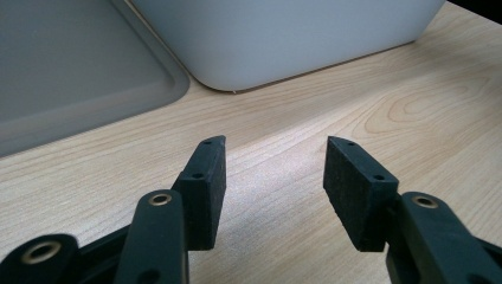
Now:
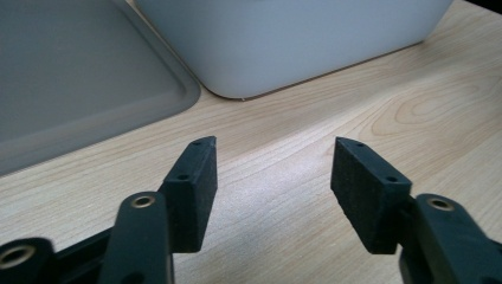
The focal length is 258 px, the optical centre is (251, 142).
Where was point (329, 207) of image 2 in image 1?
[322, 206]
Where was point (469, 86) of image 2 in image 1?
[459, 87]
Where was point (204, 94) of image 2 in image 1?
[193, 85]
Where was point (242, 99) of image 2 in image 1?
[233, 92]
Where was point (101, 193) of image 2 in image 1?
[79, 189]
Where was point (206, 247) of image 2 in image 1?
hidden
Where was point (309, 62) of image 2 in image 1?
[303, 56]
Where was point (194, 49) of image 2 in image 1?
[184, 37]
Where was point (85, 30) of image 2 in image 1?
[66, 14]
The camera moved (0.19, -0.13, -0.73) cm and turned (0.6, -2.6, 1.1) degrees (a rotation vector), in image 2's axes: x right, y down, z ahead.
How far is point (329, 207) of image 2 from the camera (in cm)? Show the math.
Match in image 1: (322, 206)
Lens distortion: small
With the camera's turn undone = (322, 206) rotated by (-0.6, 2.6, -1.1) degrees = (336, 208)
Parallax in x = 336 - 329 = 7 px, too small to triangulate
Depth ≈ 14.3 cm
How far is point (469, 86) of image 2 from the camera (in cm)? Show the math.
Match in image 1: (459, 87)
Lens distortion: small
With the camera's turn undone = (459, 87) rotated by (-0.6, 2.6, -1.1) degrees = (477, 83)
Parallax in x = 477 - 469 = 8 px, too small to triangulate
Depth ≈ 25.1 cm
